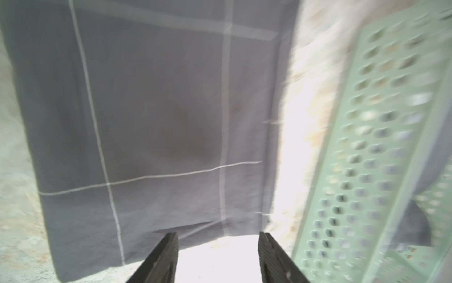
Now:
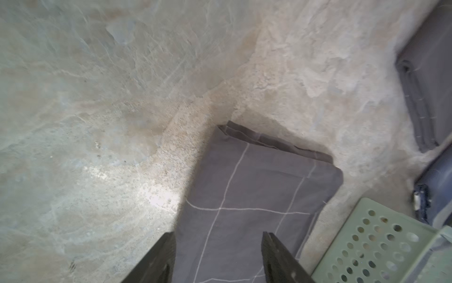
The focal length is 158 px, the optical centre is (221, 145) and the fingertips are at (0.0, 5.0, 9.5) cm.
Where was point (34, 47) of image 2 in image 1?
out of view
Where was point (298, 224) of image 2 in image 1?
[261, 61]
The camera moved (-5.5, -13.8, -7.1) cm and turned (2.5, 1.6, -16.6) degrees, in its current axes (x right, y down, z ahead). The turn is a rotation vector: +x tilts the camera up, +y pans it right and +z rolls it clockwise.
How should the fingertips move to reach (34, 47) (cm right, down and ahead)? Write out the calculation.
Match in image 1: out of view, so can't triangulate
Depth ≈ 9.6 cm
Right of the camera ≈ -11.4 cm
Down from the camera ≈ -5.6 cm
Offset = (right, down, depth) − fingertips = (-11.4, -5.6, 9.6) − (0.0, 5.0, 9.5) = (-11.4, -10.6, 0.1) cm
Between the fingers? no
